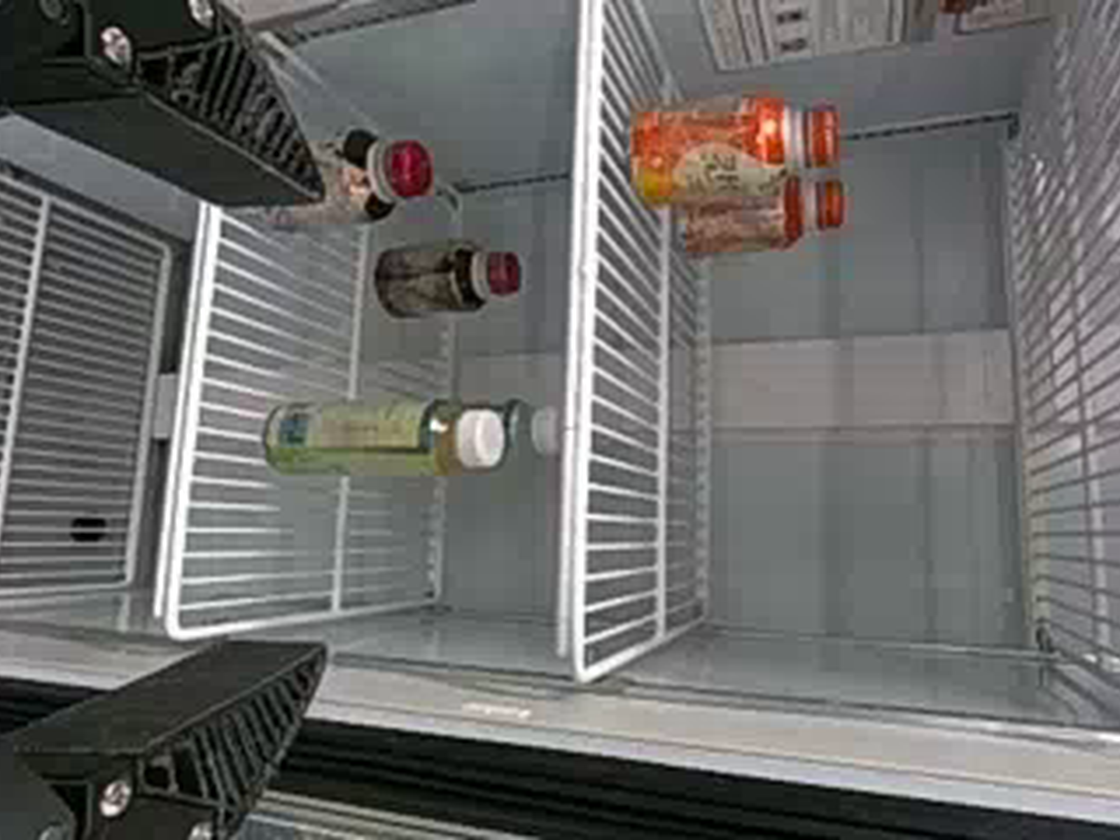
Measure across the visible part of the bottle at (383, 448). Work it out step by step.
Actual size: about 5.0 cm
Opposite edges: (383, 404), (383, 474)
Apparent size = 474 - 404 = 70 px
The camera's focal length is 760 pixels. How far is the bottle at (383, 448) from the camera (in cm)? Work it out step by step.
Depth = focal length * actual size / apparent size = 760 * 5.0 / 70 = 54.3 cm
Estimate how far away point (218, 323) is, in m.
0.577
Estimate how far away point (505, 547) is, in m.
0.782
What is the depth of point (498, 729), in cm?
30.9
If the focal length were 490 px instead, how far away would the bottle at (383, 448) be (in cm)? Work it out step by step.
Depth = focal length * actual size / apparent size = 490 * 5.0 / 70 = 35.0 cm
